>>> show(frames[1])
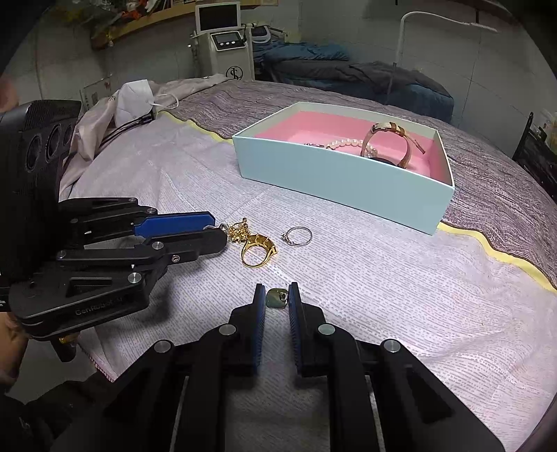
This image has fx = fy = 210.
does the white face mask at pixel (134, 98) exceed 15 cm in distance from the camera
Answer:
Yes.
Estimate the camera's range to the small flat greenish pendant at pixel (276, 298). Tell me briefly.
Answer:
12 cm or so.
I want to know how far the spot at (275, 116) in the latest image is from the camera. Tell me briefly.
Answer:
Maybe 23 cm.
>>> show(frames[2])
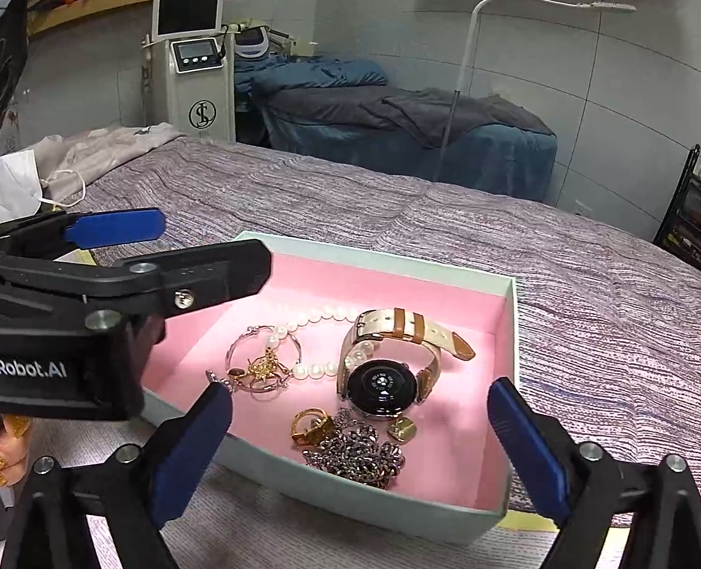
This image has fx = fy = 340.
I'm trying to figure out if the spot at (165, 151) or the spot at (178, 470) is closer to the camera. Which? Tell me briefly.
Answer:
Closer: the spot at (178, 470)
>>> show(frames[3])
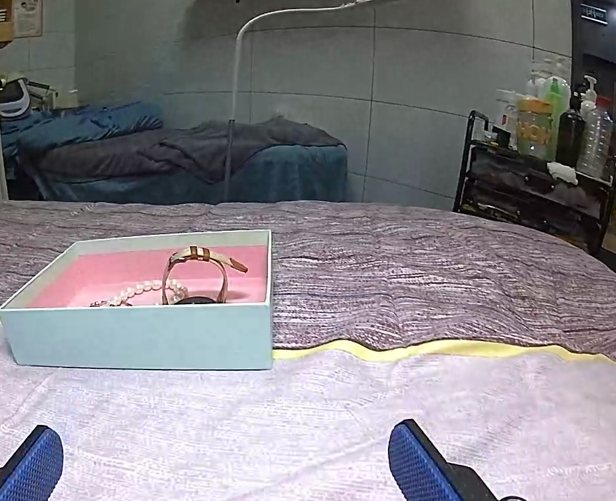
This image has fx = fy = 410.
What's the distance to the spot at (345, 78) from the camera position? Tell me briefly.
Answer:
Approximately 152 cm.
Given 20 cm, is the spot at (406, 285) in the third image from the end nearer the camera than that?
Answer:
Yes.
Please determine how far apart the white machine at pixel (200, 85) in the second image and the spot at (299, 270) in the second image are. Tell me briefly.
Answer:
Around 145 cm.
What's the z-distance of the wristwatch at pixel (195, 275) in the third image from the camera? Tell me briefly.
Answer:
It's 38 cm away.
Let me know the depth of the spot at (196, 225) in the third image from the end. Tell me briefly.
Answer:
The spot at (196, 225) in the third image from the end sits about 15 cm away.
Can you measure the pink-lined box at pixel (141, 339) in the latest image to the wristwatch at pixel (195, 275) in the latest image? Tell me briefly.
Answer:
approx 15 cm
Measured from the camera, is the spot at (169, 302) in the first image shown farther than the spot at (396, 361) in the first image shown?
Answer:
Yes.
